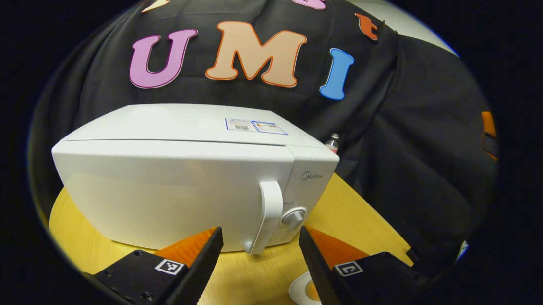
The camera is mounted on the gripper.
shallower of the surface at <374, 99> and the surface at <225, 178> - the surface at <225, 178>
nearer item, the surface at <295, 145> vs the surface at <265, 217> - the surface at <265, 217>
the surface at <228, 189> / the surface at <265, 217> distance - 49 mm
